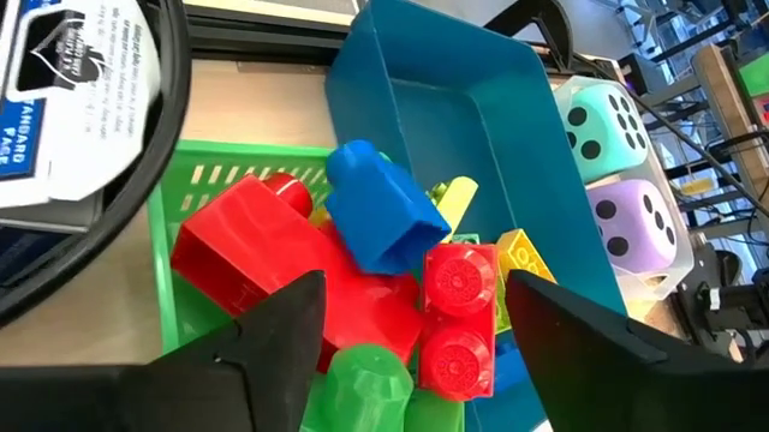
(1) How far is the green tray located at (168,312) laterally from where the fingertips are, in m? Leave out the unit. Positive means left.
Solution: 0.083
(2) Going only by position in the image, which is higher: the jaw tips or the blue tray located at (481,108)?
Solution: the blue tray located at (481,108)
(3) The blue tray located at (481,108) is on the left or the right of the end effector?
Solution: right
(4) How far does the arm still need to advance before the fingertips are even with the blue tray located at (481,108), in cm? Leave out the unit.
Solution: 28.6
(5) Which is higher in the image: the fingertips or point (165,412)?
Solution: the fingertips
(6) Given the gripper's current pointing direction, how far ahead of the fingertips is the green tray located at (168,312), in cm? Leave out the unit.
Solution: 1.3
